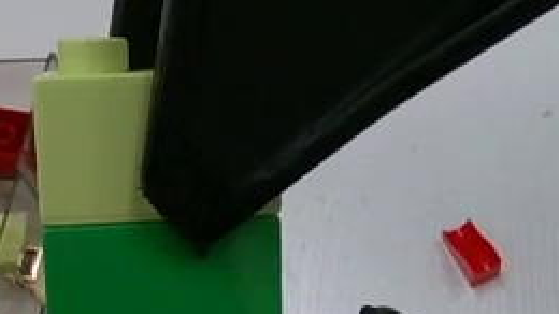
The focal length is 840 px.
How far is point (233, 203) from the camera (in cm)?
10.4
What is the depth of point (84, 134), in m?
0.11
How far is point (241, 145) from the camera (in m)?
0.10
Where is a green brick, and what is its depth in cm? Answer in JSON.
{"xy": [134, 295], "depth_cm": 11.1}
